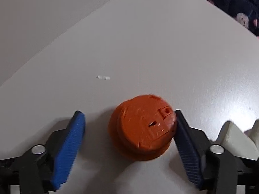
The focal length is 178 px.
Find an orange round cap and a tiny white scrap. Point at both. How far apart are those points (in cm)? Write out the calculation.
Orange round cap: at (142, 129), depth ≈ 9.6 cm
Tiny white scrap: at (103, 78), depth ≈ 14.5 cm
Offset across the image ≈ 4.0 cm
Depth offset = 14.5 - 9.6 = 4.9 cm
Total distance = √(offset across the image² + depth offset²) = √(4.0² + 4.9²) = 6.3 cm
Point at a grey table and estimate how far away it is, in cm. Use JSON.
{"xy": [186, 53], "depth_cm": 17.8}
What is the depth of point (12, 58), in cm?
12.0
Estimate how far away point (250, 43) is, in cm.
21.8
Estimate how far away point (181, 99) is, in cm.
14.8
